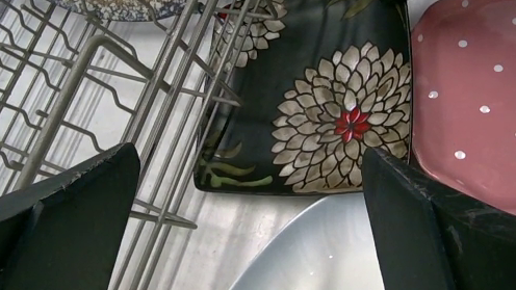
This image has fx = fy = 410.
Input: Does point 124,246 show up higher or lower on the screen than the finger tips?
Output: lower
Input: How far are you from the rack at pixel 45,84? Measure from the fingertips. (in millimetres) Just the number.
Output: 423
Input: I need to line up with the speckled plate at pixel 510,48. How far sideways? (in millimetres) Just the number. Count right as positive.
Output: 199
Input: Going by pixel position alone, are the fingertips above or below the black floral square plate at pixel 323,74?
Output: below
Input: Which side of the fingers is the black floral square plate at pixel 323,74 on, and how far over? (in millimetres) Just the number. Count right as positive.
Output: 57
